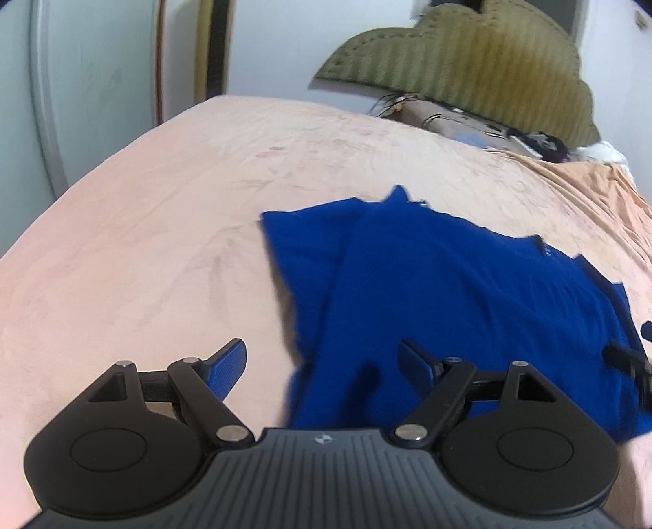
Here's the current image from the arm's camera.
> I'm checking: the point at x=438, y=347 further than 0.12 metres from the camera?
Yes
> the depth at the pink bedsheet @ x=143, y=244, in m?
0.228 metres
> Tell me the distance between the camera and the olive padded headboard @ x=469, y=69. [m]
1.159 metres
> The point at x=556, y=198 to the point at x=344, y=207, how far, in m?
0.593 metres
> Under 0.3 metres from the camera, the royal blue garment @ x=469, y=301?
Yes
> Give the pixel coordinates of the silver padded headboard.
I don't see any silver padded headboard in this image.
